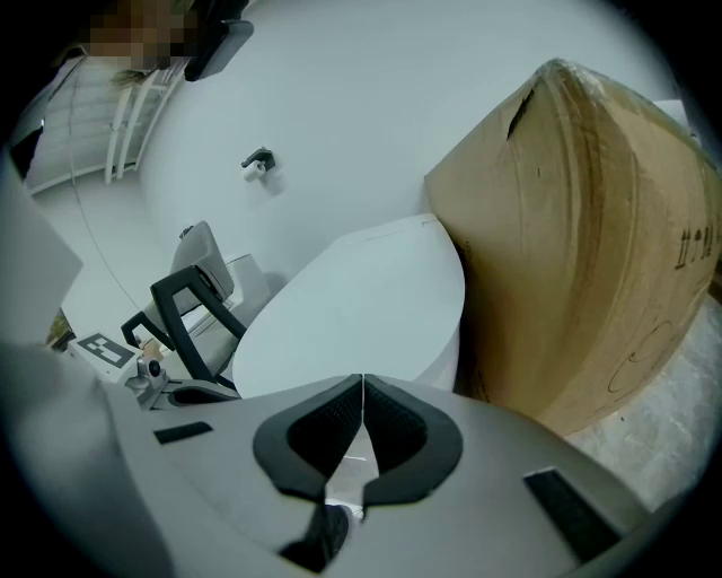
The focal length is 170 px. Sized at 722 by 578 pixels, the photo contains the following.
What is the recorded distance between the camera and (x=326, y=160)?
2.390 ft

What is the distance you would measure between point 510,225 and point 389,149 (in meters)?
0.779

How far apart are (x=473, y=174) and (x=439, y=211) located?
327mm

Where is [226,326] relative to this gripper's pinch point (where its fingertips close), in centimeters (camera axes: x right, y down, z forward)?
(-33.1, 3.5, 24.5)

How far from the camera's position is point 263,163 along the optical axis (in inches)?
29.30

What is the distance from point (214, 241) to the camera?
417 mm

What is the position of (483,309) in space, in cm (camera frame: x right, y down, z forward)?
(20.5, 3.2, 25.4)

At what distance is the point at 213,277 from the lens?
32.8 centimetres

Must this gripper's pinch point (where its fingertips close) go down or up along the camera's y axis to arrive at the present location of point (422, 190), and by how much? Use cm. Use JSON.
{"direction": "up", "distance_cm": 53.0}

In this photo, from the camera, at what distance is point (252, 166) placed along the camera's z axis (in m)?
0.702

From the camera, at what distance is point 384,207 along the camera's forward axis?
2.618ft

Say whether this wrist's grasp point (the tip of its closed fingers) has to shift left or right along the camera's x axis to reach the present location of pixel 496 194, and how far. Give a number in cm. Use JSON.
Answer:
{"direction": "right", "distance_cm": 15.6}

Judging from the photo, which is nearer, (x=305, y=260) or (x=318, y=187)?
(x=318, y=187)

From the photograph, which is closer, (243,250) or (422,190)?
(422,190)

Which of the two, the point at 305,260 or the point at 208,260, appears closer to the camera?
the point at 208,260

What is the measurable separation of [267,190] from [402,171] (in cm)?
77.3

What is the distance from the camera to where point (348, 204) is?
82.9cm

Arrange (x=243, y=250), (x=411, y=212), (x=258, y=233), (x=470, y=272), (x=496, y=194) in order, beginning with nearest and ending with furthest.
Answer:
(x=496, y=194) < (x=470, y=272) < (x=411, y=212) < (x=258, y=233) < (x=243, y=250)

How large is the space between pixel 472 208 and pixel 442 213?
0.819 feet

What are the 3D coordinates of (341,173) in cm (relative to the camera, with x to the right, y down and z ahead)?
(-10.8, -58.8, 75.0)

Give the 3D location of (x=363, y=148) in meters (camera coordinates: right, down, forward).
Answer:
(0.005, -0.674, 0.669)

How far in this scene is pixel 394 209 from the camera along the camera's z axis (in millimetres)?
793

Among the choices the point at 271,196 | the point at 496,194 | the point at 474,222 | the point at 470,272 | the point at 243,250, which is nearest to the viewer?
the point at 496,194

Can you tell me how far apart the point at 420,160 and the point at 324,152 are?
470 mm

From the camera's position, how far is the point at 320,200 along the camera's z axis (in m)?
0.841

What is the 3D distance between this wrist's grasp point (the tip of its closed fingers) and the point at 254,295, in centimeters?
107.0

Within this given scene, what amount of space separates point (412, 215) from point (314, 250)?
0.598 meters
